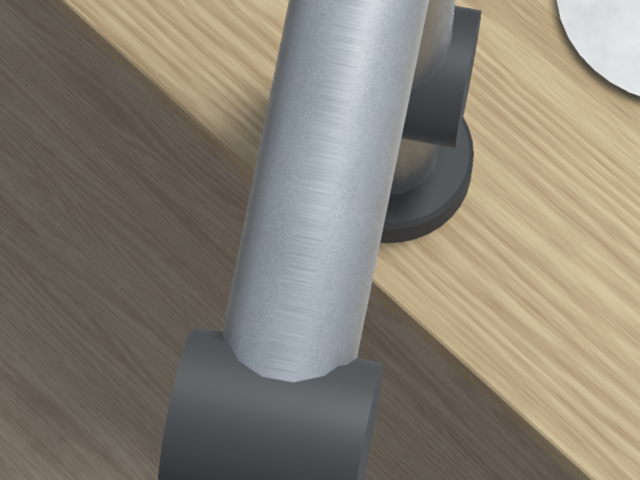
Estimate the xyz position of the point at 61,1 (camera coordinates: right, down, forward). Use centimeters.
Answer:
(-22.5, -20.8, 226.5)

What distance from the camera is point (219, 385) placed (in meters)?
1.55

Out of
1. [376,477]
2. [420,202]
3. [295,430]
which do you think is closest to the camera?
[295,430]

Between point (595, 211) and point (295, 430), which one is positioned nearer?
point (295, 430)

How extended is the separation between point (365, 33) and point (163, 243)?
4.332 ft

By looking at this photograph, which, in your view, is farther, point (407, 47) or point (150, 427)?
point (150, 427)

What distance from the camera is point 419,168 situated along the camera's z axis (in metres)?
2.12

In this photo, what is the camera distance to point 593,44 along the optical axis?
223.1 centimetres

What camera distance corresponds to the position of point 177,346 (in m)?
2.80

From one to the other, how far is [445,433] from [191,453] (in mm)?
1234

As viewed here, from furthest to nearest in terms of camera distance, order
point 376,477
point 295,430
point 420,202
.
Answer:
point 376,477, point 420,202, point 295,430

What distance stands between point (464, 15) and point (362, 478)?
0.51 meters

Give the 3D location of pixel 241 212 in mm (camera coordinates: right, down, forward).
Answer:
(-86, -30, 2863)

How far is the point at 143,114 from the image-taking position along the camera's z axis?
114.65 inches

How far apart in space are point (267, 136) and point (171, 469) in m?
0.21

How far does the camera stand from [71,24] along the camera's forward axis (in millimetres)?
2959

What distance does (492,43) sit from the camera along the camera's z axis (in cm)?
224.5

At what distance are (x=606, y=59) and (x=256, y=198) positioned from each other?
72.5 centimetres

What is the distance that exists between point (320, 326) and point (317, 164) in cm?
9.7

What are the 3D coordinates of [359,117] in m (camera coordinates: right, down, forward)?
(0.024, -0.073, 1.551)

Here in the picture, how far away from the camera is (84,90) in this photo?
2.92 metres

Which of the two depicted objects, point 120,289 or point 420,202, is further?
point 120,289

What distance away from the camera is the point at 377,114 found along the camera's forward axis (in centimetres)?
155.5
